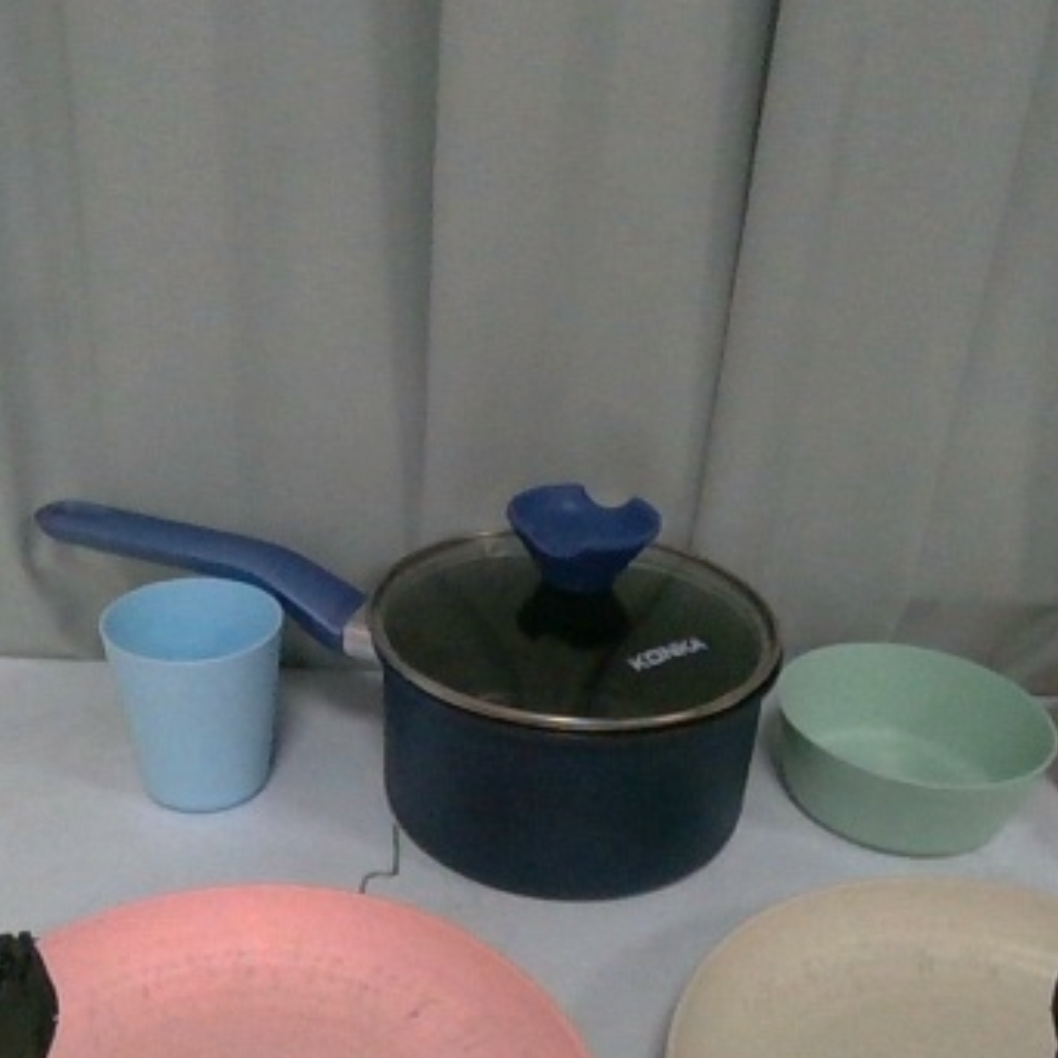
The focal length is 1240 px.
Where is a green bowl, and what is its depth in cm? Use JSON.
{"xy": [914, 747], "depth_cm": 59.1}
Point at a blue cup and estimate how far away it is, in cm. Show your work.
Location: (218, 620)
Edges: (191, 576), (191, 808)
Size in the image = 808 − 576 = 232 px
Physical size ≈ 10.3 cm
Distance from the camera = focal length × physical size / size in the image = 1240 × 10.3 / 232 = 55.1 cm
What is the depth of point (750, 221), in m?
0.50
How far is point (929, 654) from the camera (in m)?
0.59
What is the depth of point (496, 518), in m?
0.58
